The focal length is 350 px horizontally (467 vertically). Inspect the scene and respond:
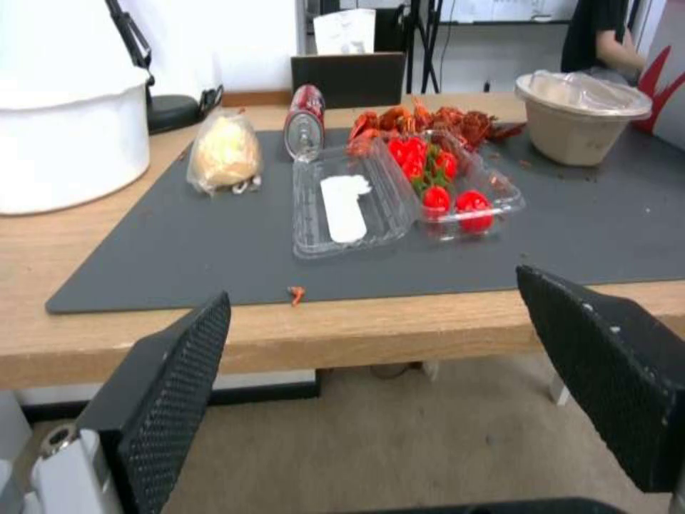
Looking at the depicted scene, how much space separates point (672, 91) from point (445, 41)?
245.1cm

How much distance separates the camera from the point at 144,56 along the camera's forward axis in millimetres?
620

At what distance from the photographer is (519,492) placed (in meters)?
0.941

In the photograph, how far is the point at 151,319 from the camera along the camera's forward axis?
0.251m

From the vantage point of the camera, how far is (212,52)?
2.478 feet

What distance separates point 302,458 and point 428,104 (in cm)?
80.8

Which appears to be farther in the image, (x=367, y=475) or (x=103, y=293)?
(x=367, y=475)

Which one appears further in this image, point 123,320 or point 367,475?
point 367,475

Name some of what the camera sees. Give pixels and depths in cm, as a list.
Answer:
- can [305,123]: 45.9 cm

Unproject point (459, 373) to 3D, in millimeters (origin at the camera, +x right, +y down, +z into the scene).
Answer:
(433, 305, 1259)

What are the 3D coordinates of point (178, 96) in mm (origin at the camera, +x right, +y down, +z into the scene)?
(-326, -247, 688)

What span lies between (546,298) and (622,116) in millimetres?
401

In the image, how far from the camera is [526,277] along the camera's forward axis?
0.114m

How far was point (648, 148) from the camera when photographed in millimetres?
504

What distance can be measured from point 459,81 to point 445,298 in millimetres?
2919

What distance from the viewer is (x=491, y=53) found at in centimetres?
273.2

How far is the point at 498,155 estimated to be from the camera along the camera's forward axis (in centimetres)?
48.9

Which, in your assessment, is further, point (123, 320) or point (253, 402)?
point (253, 402)
